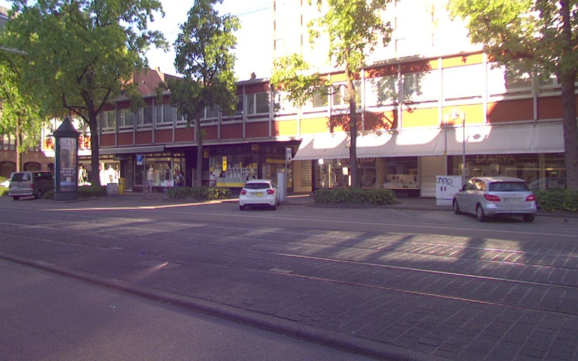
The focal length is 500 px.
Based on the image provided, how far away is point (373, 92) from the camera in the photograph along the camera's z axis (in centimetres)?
3034

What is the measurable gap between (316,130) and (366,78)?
4440 mm

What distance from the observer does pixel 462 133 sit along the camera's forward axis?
1081 inches

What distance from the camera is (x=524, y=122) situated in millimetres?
25971

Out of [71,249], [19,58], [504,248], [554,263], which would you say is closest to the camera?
[554,263]

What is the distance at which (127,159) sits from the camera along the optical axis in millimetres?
42553

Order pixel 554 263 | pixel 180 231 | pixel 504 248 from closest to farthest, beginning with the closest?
pixel 554 263 < pixel 504 248 < pixel 180 231

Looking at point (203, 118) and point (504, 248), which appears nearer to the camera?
point (504, 248)

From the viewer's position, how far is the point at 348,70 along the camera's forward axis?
2593 centimetres

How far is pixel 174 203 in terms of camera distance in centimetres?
2959

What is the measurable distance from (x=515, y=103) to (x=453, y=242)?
17.9 m

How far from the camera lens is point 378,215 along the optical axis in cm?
2131

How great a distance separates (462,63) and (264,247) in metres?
21.4

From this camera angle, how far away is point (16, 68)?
3372 centimetres

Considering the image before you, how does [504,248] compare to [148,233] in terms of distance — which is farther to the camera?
[148,233]

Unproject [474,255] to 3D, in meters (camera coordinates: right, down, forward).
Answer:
(3.12, 1.24, 8.84)

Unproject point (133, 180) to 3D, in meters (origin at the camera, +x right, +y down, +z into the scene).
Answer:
(-13.86, 0.07, 43.09)

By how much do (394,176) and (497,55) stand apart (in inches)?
431

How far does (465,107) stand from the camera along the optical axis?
27.4 metres

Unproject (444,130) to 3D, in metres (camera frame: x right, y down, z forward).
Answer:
(8.40, -2.67, 28.10)

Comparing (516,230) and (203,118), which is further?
(203,118)

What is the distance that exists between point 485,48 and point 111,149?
30949mm

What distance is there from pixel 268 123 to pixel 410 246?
24720 millimetres
